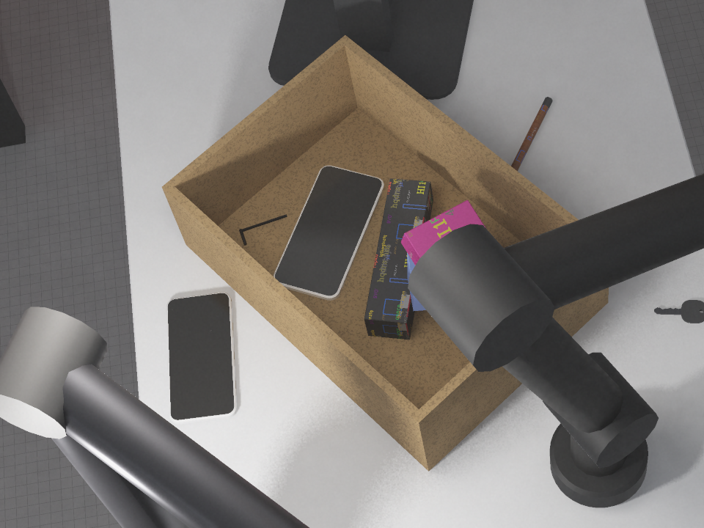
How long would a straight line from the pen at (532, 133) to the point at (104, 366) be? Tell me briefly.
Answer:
Best guess: 122 centimetres.
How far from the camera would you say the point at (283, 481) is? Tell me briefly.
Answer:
161 centimetres or so.
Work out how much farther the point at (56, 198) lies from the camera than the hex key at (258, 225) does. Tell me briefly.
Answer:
119 centimetres behind.
